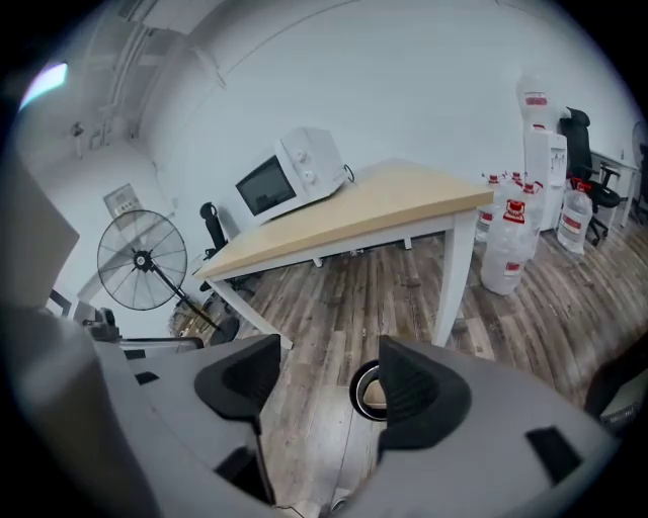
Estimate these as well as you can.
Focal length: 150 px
Question: I'm wondering how far the surface at x=275, y=293 is from the point near x=367, y=393. A rough figure will do. Reply in plain English.
Answer: Close to 1388 millimeters.

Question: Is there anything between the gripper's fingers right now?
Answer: No, nothing appears to be held

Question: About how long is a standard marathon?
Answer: A standard marathon is about 42.2 kilometres long.

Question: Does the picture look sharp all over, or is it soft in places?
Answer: Soft and blurry near the edges

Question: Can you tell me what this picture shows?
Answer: A wide-angle view of a room with a wood floor, where a white microwave sits on a light wood table, with a black fan to the left and large water bottles by a dispenser to the right.

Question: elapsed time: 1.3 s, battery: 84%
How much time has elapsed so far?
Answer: The elapsed time is 1.3 seconds.

